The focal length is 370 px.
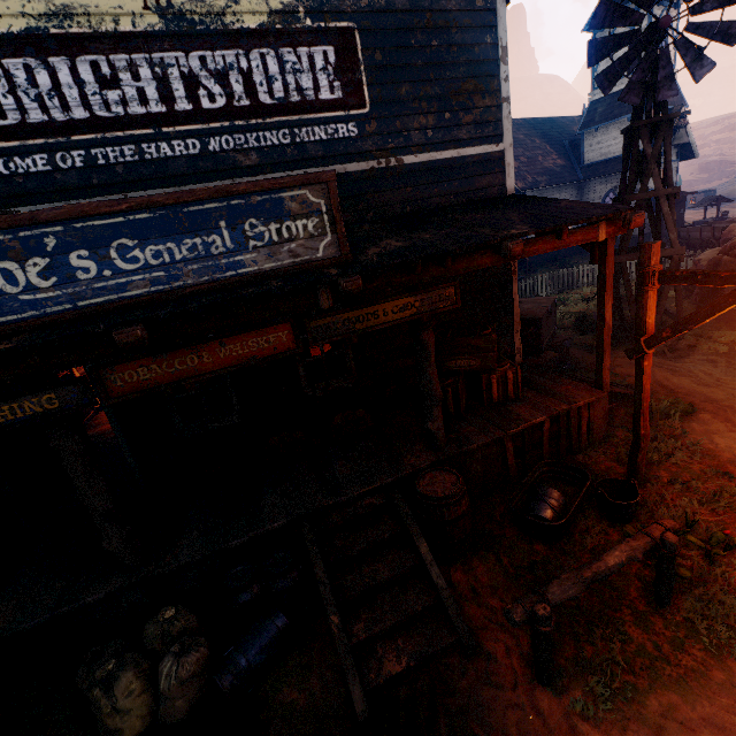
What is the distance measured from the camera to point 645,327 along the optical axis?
447 cm

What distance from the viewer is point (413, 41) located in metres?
5.43

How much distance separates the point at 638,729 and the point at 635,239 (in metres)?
28.6

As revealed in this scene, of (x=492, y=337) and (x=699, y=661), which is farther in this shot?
(x=492, y=337)

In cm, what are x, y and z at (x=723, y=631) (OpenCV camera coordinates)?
(331, 245, 342)

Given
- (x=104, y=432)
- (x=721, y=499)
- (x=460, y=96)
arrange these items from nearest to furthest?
(x=721, y=499)
(x=460, y=96)
(x=104, y=432)

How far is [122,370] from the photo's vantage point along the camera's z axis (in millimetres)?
3469

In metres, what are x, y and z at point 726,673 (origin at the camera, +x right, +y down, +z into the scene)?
(3.08, 2.63, 3.17)

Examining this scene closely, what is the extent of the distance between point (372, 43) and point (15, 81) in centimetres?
439

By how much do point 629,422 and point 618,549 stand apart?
4.05 metres

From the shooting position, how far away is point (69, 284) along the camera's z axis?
314cm

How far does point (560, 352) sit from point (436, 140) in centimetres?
588

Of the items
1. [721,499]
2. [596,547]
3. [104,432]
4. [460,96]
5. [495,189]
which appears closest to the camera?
[596,547]

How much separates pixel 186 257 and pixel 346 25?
4300 mm

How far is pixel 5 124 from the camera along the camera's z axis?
417 centimetres

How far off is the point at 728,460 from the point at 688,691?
12.5ft

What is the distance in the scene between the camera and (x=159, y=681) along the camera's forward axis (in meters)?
3.66

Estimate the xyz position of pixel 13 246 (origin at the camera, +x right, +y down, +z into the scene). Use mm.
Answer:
(-2847, -974, 2953)

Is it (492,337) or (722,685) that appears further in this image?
(492,337)

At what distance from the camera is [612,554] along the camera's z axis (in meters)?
3.41

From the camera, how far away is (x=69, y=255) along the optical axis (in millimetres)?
3092

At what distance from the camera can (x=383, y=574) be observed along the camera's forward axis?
4125 millimetres

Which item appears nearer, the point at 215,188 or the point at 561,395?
the point at 215,188
